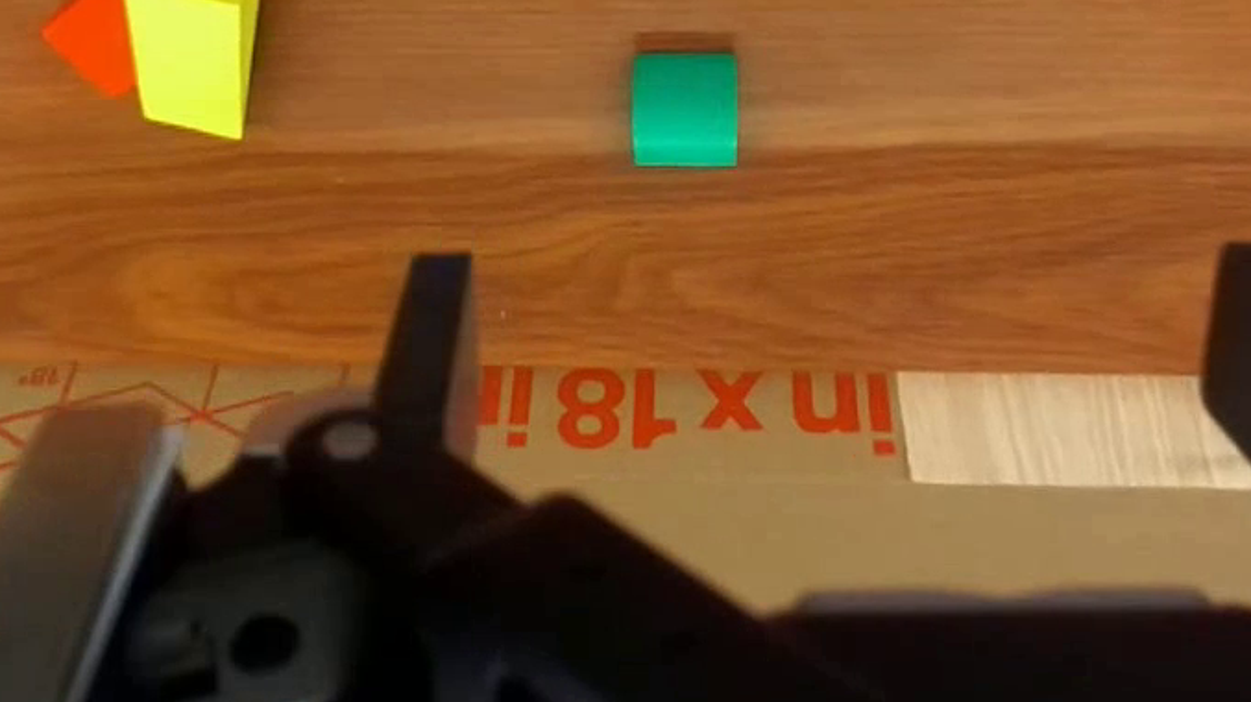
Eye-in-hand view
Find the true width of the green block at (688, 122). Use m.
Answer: My estimate is 0.029 metres.
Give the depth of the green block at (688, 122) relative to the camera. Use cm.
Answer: Somewhere near 37.5 centimetres.
